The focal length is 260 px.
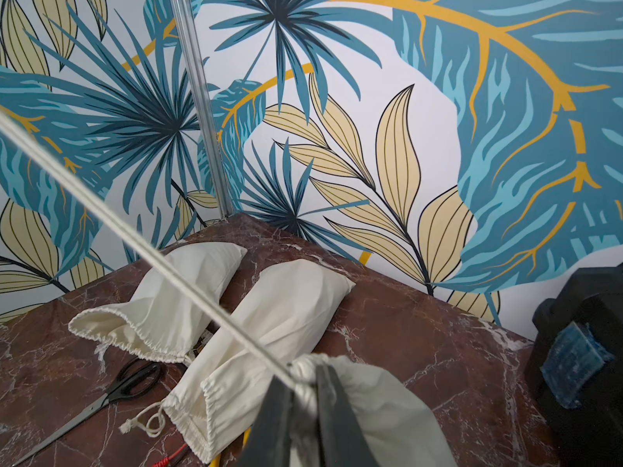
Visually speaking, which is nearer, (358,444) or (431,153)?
(358,444)

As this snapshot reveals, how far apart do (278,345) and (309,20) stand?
0.515m

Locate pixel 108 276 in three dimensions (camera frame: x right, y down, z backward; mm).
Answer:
(-479, 95, -606)

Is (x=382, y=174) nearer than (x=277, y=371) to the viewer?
No

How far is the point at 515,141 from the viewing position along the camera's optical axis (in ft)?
1.188

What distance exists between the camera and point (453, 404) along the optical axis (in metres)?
0.349

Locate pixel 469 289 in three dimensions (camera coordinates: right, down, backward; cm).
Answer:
(27.9, 9.2, -47.4)

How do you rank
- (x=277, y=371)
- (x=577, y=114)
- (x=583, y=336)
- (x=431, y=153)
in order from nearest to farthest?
(x=277, y=371) < (x=583, y=336) < (x=577, y=114) < (x=431, y=153)

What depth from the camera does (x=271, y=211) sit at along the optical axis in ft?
2.458

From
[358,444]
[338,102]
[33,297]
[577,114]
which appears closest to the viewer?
[358,444]

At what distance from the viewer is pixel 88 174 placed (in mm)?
591

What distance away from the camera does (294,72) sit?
1.741 ft

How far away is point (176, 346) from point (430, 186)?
1.468 feet

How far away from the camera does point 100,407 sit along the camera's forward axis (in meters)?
0.357

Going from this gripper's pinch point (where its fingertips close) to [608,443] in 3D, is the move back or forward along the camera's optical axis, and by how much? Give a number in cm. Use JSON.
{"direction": "forward", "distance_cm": 13.6}

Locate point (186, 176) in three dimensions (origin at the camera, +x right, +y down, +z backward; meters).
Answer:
(-0.373, -0.159, -0.771)

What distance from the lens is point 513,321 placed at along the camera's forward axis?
0.448 m

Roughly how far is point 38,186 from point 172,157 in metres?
0.288

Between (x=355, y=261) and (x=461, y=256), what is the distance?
0.221m

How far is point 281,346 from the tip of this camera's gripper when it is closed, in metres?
0.264

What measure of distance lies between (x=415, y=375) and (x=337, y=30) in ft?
1.738

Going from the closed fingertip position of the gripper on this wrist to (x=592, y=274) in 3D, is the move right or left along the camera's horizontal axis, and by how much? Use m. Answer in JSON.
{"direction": "right", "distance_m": 0.292}

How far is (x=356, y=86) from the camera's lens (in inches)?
18.35

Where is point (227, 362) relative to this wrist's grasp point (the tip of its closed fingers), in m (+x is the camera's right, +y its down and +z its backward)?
(-0.094, 0.088, -0.203)

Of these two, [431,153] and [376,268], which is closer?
[431,153]

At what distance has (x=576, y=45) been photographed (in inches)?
11.73

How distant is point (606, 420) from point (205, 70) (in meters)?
0.905
